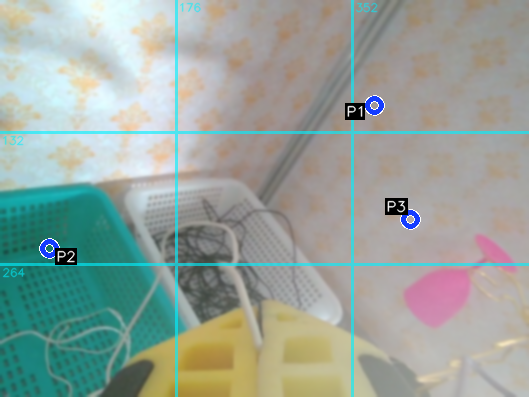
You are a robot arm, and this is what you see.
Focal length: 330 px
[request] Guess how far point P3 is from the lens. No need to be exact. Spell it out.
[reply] Twenty-six inches
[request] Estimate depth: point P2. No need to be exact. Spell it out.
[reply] Nineteen inches
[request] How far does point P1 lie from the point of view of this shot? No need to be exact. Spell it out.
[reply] Twenty-six inches
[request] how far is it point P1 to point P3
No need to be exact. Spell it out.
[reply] Ten inches
